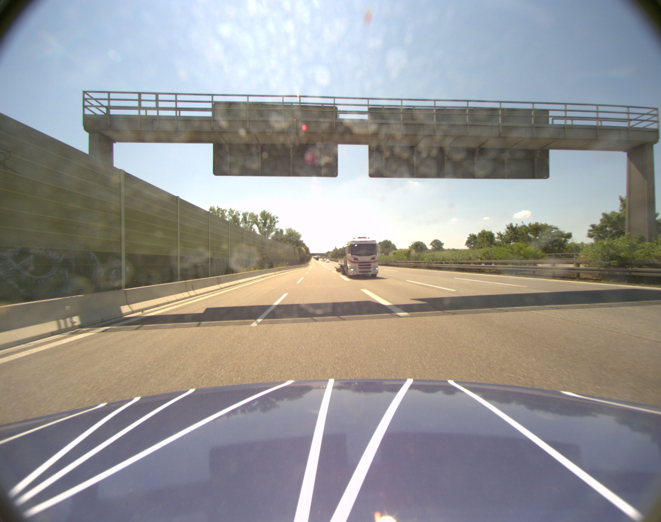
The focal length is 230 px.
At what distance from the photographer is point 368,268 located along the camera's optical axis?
2201 cm

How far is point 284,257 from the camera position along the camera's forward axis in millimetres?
45679

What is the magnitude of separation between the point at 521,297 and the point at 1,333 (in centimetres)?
1472

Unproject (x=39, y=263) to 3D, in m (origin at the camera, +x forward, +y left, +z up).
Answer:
(7.00, 8.81, 0.00)

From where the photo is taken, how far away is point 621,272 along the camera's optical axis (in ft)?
35.6

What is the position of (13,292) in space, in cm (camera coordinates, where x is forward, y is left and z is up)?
(639, 878, -80)

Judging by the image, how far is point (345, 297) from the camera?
10.4 meters

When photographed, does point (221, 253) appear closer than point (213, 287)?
No

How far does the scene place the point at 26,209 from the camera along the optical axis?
21.9 feet

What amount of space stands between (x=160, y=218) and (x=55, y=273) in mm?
5684

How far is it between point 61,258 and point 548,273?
23.2 metres

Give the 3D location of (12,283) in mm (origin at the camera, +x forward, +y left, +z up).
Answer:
(6385, 8779, -542)

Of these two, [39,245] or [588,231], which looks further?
[588,231]

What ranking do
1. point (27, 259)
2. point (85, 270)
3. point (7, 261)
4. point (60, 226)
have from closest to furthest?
point (7, 261) < point (27, 259) < point (60, 226) < point (85, 270)

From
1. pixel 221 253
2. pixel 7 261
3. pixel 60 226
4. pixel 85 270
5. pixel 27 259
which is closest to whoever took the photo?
pixel 7 261

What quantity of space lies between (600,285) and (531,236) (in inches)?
1605

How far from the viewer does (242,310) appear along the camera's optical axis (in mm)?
8264

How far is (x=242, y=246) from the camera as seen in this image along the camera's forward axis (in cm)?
2513

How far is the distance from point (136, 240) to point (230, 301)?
522 cm

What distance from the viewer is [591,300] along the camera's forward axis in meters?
8.02

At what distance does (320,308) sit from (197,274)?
38.0 feet

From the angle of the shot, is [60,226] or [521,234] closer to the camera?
[60,226]

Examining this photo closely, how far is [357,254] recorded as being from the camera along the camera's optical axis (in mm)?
21929
